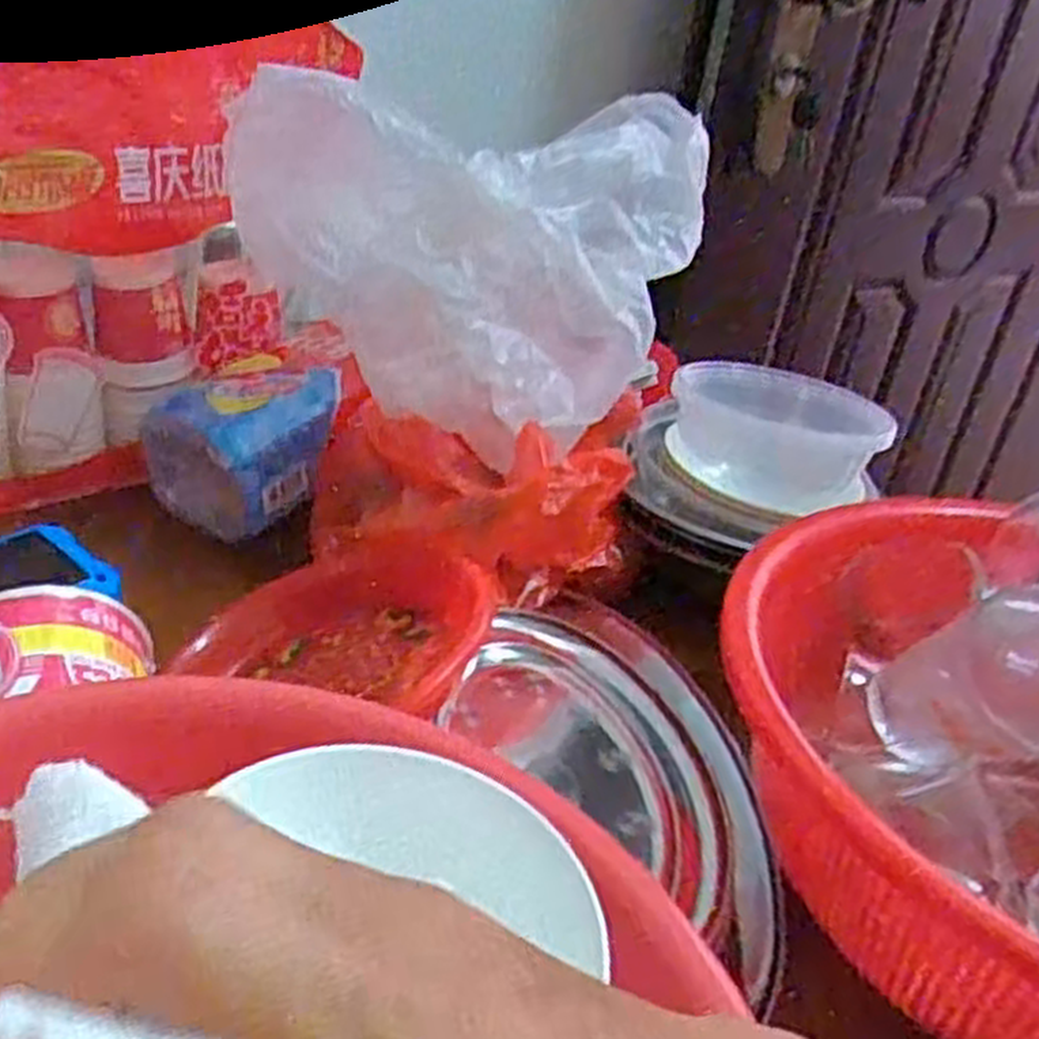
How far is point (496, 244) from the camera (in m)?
0.53
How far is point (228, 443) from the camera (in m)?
0.59
